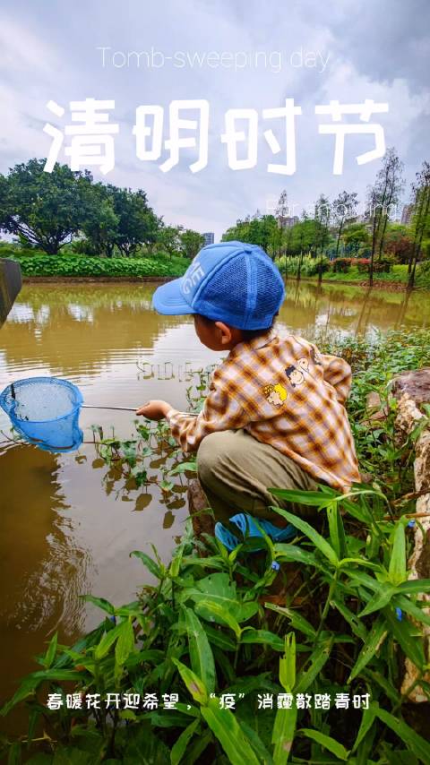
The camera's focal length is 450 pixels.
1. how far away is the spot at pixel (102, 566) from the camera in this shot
about 98.8 centimetres
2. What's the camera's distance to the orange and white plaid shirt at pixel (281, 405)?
about 77.2 centimetres
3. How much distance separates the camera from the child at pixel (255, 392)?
about 77.0 centimetres
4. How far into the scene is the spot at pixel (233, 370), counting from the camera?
about 78.1 centimetres
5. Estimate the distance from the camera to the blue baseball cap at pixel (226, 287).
about 77.0 centimetres
